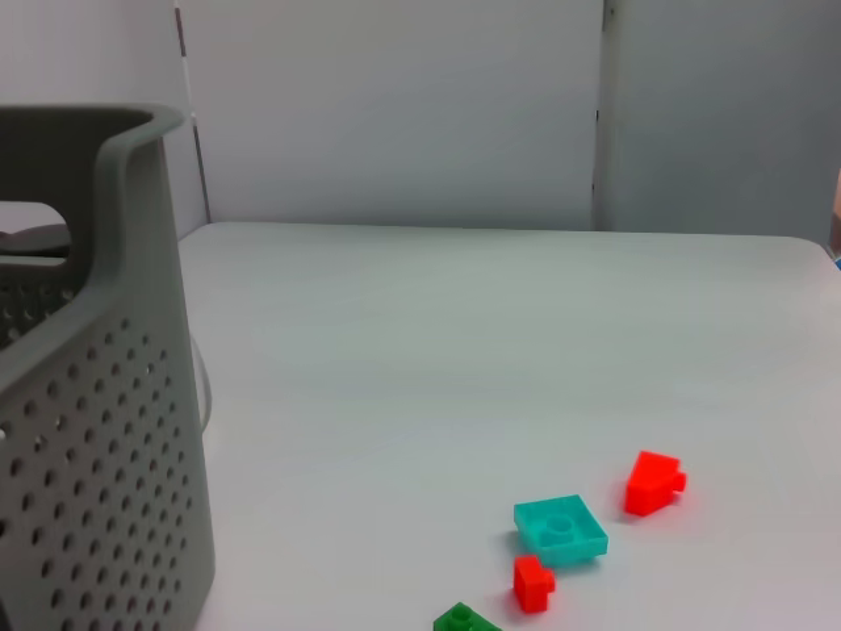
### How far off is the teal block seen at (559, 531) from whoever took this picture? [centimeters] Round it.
35 centimeters

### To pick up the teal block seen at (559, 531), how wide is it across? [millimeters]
33 millimeters

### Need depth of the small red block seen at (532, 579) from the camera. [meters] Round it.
0.32 meters

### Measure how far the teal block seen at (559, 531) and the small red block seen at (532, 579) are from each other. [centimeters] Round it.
4 centimeters

